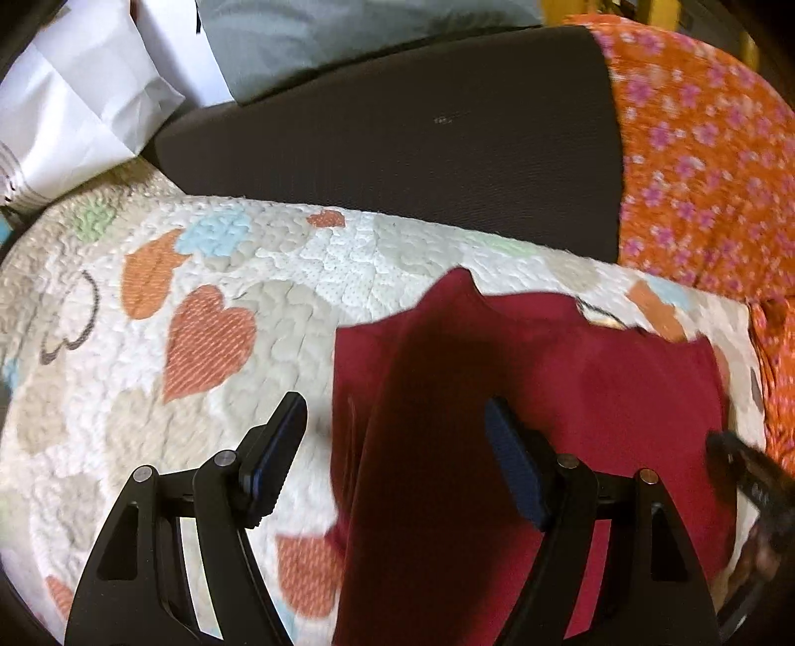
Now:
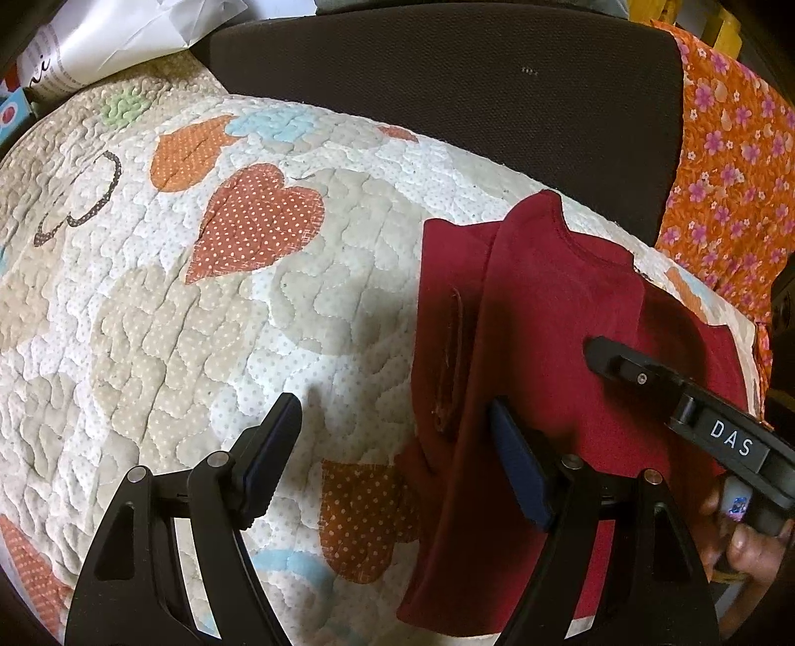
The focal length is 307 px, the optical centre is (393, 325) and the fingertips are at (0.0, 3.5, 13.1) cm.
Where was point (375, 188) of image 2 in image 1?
[298, 296]
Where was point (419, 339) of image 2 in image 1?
[334, 439]
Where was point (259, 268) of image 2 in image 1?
[212, 388]
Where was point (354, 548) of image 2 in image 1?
[306, 594]
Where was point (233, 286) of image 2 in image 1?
[196, 405]
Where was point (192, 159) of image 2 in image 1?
[152, 284]
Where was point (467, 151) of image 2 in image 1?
[399, 217]
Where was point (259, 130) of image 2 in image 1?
[202, 246]
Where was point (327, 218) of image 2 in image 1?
[259, 336]
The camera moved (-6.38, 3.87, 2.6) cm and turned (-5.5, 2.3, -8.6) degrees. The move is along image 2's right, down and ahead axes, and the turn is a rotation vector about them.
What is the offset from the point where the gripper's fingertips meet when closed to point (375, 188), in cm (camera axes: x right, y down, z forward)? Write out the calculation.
In image 1: (298, 296)
Lens distortion: small
Corrected for the turn = (298, 296) rotated by (5.5, -2.3, 8.6) degrees = (291, 250)
Disparity in x = 291 - 375 = -84 px
Pixels from centre = 291 - 393 = -102 px
Depth = (focal length · move right - pixels from centre · move ahead) / disparity = (307 · (-6.38) - (-102) · 2.6) / (-84) = (-1958.66 - (-265.2)) / (-84) = -1693.46 / (-84) = 20.2 cm
Right of the camera ≈ -1.2 cm
Down from the camera ≈ -9.7 cm
From the fingertips = (right, down, depth) - fingertips = (-1.2, -9.7, 20.2) - (0.0, 3.5, 13.1) = (-1.2, -13.2, 7.1) cm
Between the fingers? no
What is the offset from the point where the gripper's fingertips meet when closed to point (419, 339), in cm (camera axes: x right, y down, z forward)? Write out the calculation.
In image 1: (334, 439)
Lens distortion: small
Corrected for the turn = (334, 439) rotated by (5.5, -2.3, 8.6) degrees = (309, 397)
Disparity in x = 309 - 419 = -110 px
Pixels from centre = 309 - 393 = -84 px
Depth = (focal length · move right - pixels from centre · move ahead) / disparity = (307 · (-6.38) - (-84) · 2.6) / (-110) = (-1958.66 - (-218.4)) / (-110) = -1740.26 / (-110) = 15.8 cm
Right of the camera = (x - centre x) · depth / focal length = (419 - 393) · 15.8 / 307 = 1.3 cm
Down from the camera = (y - centre y) · depth / focal length = (339 - 325) · 15.8 / 307 = 0.7 cm
From the fingertips = (right, down, depth) - fingertips = (1.3, 0.7, 15.8) - (0.0, 3.5, 13.1) = (1.3, -2.8, 2.7) cm
Between the fingers? no
